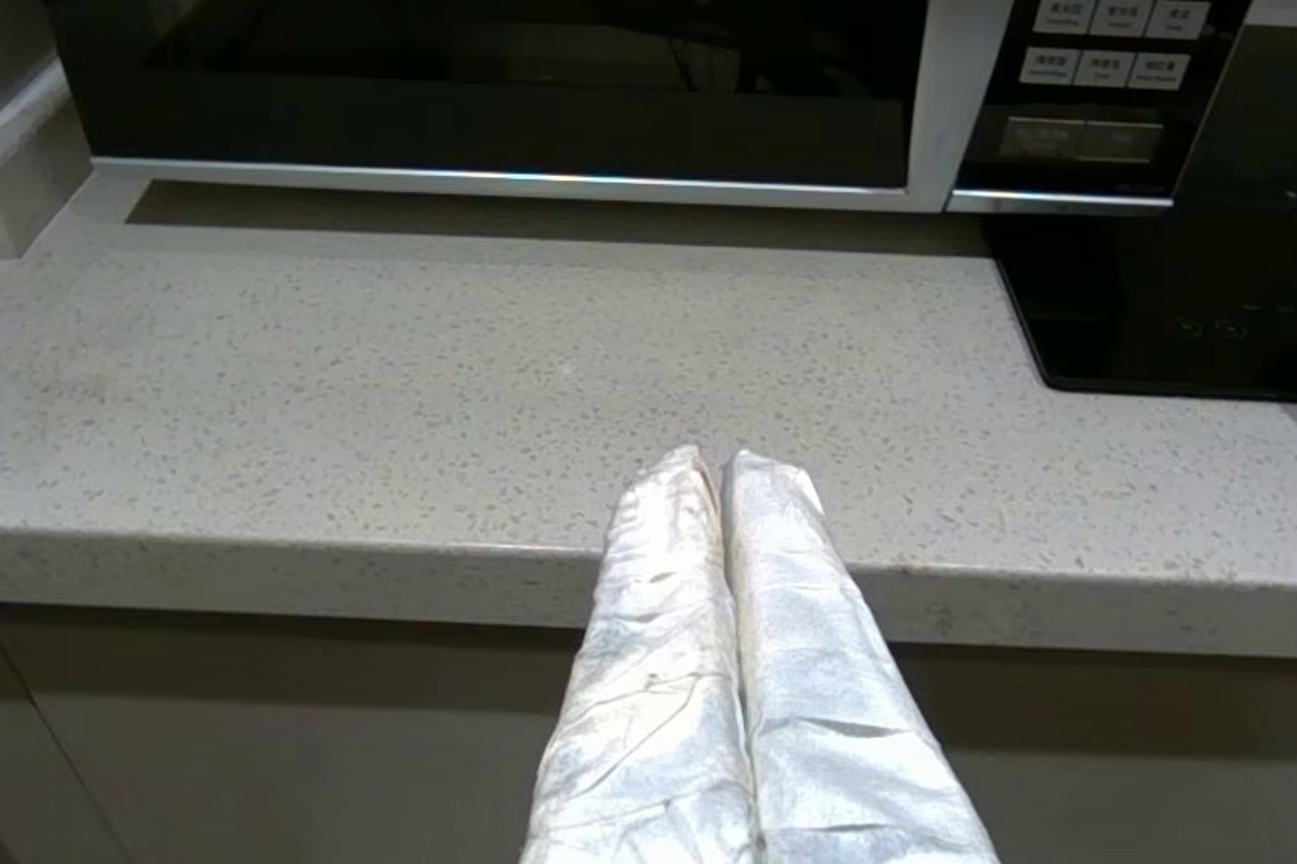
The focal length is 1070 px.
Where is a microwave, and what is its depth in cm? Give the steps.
Position in the image: (920, 81)
Edges: (69, 80), (1220, 80)
Apparent span = 1220 - 69 = 1151 px
Physical span ≈ 46.7 cm
Distance from the camera = focal length * physical span / apparent span = 1070 * 46.7 / 1151 = 43.4 cm
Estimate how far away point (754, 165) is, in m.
0.45
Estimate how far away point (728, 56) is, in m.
0.42
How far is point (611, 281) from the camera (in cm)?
46.4
